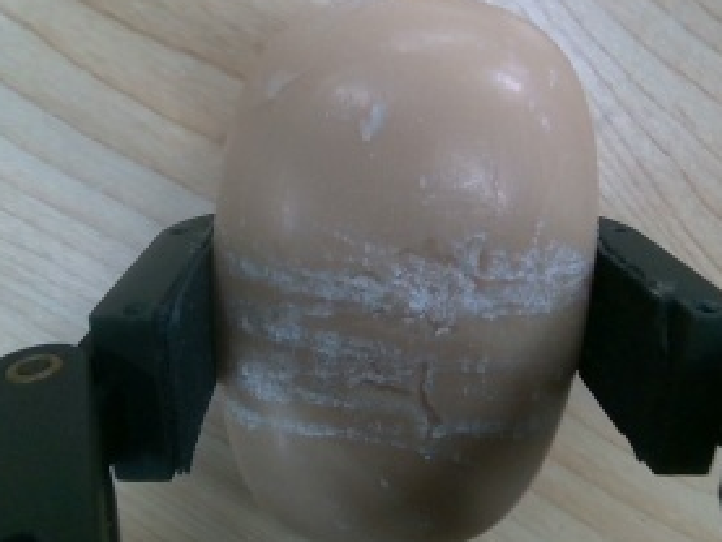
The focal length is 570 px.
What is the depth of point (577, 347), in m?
0.08
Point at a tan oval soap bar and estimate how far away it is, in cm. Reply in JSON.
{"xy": [405, 238], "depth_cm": 6.8}
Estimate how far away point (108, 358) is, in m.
0.07
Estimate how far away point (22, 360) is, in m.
0.07
